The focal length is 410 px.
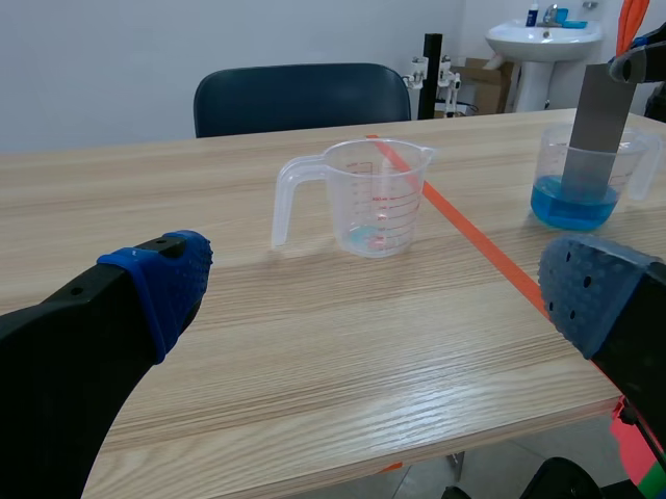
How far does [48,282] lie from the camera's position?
13.49 inches

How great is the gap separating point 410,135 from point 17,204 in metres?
0.554

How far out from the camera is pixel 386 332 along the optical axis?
294 millimetres

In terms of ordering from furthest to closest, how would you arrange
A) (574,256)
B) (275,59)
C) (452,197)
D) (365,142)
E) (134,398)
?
(275,59), (452,197), (365,142), (134,398), (574,256)

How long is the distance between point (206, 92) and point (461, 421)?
2.403 ft

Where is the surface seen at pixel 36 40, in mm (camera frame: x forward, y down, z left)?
(1389, -745, 1026)

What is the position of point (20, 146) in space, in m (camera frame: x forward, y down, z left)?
(1.526, -0.419, 1.193)

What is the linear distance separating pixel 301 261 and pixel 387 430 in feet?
0.592

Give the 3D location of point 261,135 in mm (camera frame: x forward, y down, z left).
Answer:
(678, -202, 124)

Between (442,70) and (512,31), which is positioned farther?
(512,31)

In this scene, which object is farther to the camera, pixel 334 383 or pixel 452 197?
pixel 452 197

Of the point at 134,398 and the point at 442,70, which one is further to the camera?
the point at 442,70

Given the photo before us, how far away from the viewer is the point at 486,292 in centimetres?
33.2

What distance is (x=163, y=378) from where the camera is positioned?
0.259 meters

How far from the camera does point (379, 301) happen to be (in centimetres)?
32.2

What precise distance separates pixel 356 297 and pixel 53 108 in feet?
5.588

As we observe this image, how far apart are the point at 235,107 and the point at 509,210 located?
55.6 centimetres

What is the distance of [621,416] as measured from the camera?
9.33 inches

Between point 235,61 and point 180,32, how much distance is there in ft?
0.762

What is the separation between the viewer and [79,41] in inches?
56.63

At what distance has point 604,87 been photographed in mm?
355

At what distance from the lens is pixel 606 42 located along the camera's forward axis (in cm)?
228.7

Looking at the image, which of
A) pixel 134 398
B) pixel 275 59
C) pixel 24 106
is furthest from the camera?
pixel 275 59
